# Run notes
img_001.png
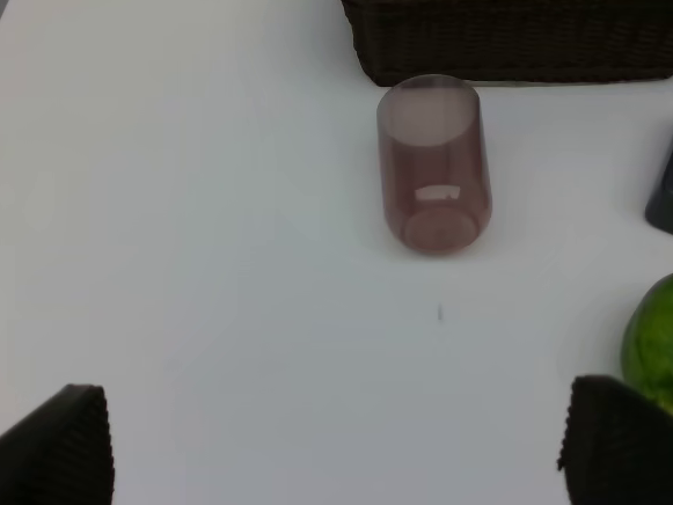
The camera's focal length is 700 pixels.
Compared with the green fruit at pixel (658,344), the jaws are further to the left in the image.
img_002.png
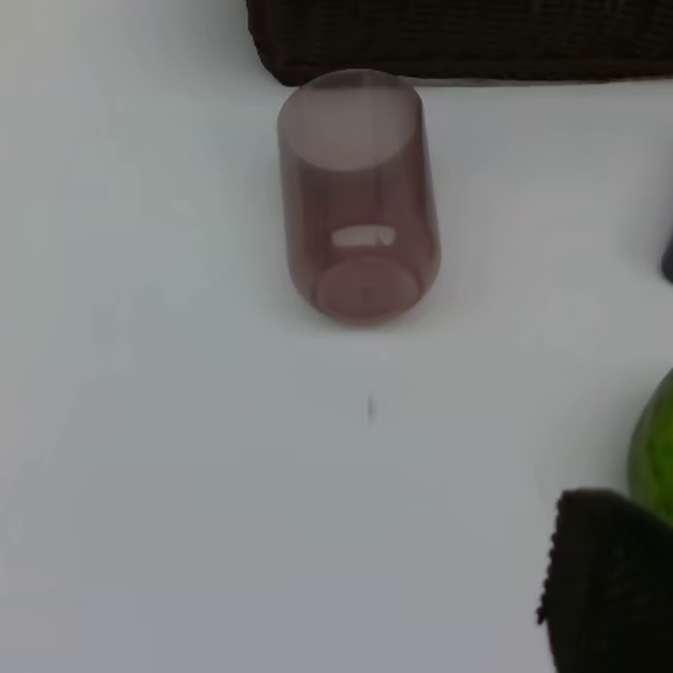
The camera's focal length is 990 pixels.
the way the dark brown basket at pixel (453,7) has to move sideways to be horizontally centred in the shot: left.
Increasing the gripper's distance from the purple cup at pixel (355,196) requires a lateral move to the left.
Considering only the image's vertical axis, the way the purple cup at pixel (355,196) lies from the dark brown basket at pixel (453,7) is down.
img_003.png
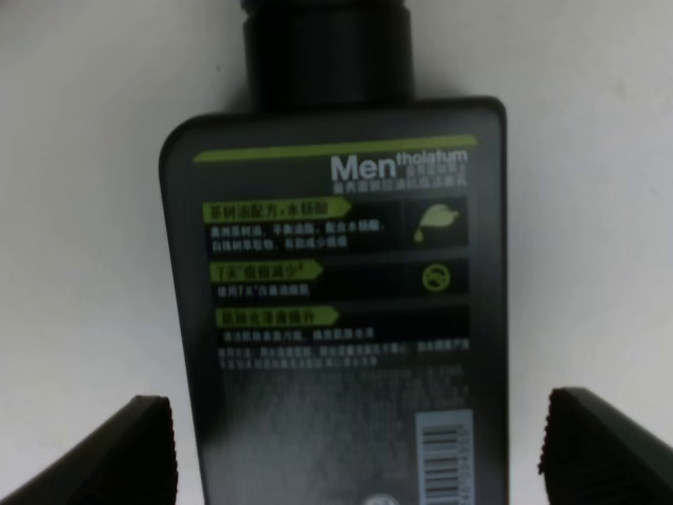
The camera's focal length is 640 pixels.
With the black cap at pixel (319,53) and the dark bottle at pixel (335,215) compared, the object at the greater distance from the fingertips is the black cap.
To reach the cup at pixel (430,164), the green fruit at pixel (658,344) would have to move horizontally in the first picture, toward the left.
